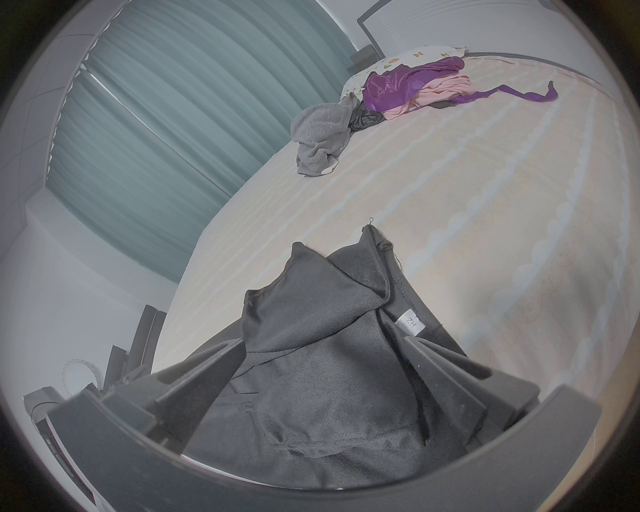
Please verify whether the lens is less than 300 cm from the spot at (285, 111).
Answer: yes
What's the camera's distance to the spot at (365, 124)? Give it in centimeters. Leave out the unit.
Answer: 37.5
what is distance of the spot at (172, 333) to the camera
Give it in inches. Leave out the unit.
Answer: 20.2
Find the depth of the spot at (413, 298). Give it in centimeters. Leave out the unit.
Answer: 12.6
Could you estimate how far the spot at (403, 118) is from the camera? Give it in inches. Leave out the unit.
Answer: 11.9
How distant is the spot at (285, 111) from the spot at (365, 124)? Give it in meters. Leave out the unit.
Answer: 1.194
